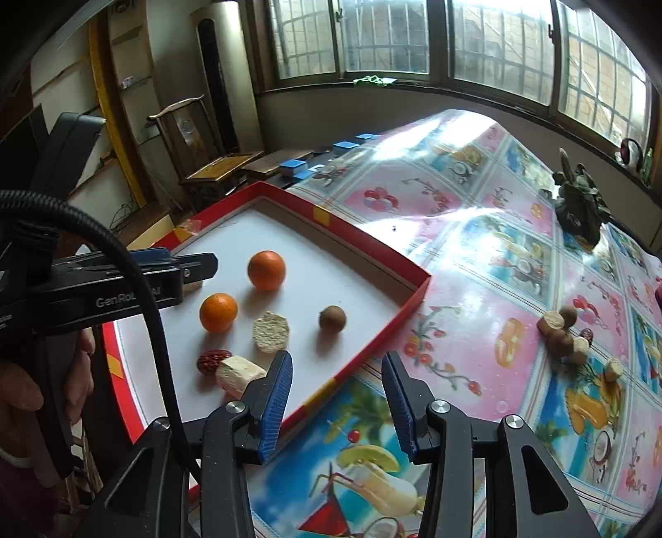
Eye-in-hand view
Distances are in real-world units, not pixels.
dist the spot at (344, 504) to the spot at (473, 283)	22.0 centimeters
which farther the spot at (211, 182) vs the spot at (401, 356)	the spot at (211, 182)
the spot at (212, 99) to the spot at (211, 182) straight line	73.8 centimeters
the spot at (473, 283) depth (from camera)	22.5 centimeters
